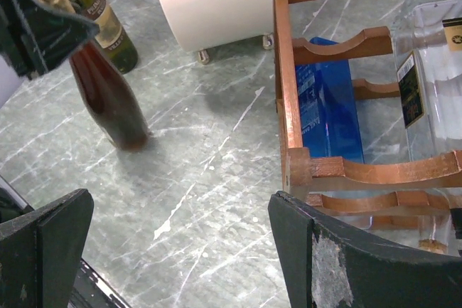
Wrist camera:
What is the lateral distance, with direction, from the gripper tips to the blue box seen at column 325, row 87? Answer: right by 190 millimetres
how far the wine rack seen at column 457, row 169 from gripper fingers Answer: about 188 millimetres
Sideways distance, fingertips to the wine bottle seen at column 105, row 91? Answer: left by 109 millimetres
